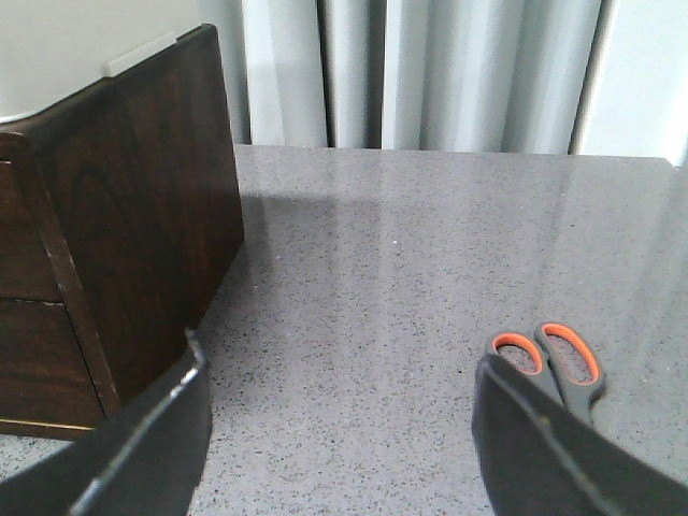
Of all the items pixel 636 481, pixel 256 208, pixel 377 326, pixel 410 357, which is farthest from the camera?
pixel 256 208

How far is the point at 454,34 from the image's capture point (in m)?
0.666

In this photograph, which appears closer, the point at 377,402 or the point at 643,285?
the point at 377,402

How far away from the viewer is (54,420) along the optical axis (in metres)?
0.331

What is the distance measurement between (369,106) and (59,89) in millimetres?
512

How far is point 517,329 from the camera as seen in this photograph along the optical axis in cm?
42.3

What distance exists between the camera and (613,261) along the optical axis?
1.639ft

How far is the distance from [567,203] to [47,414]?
1.738 ft

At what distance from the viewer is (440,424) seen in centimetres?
34.9

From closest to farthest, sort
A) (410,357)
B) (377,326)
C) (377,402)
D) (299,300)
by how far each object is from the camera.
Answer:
(377,402) < (410,357) < (377,326) < (299,300)

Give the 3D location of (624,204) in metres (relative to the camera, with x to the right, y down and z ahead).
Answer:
(0.313, -0.045, 0.590)

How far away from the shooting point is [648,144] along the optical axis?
68.5cm

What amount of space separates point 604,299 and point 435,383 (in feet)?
0.594

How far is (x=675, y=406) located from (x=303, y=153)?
51.8cm

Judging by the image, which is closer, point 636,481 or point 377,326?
point 636,481

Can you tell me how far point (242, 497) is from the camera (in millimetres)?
308

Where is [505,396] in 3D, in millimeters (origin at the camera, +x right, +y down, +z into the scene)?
(28, 25, 89)

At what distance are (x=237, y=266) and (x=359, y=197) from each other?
0.184 m

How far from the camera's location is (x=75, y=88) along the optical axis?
0.266 m

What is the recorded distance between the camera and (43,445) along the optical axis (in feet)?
1.104

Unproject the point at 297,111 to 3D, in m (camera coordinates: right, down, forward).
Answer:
(-0.059, -0.182, 0.720)

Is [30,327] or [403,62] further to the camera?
[403,62]

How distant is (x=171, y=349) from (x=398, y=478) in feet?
0.590
